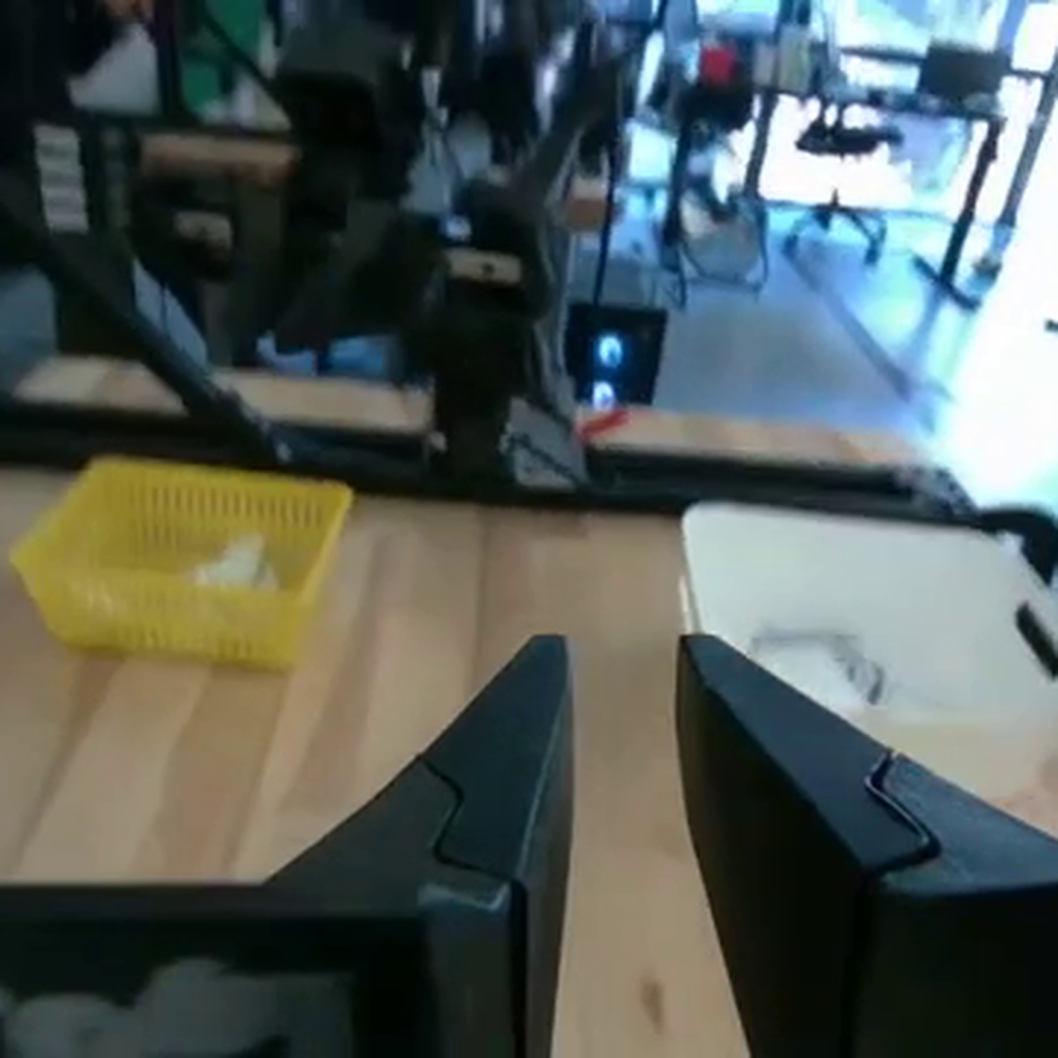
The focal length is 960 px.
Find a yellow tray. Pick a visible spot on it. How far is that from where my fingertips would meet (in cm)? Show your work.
Where the fingertips would meet: pixel (649, 689), depth ≈ 10.9 cm
Yellow tray: pixel (142, 524), depth ≈ 57.1 cm
Ahead = object depth - fingertip depth = 57.1 - 10.9 = 46.2 cm
Right of the fingertips ≈ -25.7 cm
Down from the fingertips ≈ -1.9 cm
Distance = √(ahead² + right² + down²) = √(46.2² + (-25.7)² + (-1.9)²) = 52.9 cm
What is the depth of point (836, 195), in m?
4.188
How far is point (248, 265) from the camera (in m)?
0.414
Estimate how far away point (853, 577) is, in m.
0.557
